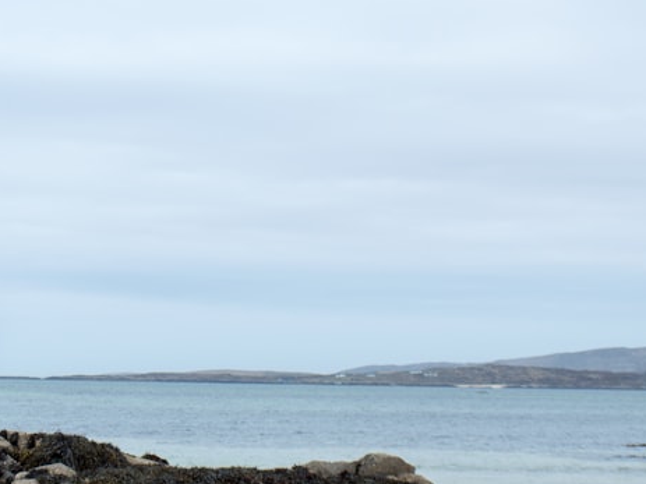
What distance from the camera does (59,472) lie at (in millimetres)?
10980

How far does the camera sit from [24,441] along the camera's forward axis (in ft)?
40.7

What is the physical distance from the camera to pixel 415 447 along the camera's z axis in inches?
1383

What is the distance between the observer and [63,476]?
1083 cm

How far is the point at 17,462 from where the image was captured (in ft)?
38.5

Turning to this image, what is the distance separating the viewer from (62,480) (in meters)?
10.7

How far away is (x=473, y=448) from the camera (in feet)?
115

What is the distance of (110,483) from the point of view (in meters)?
10.4

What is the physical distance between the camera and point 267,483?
1105 centimetres
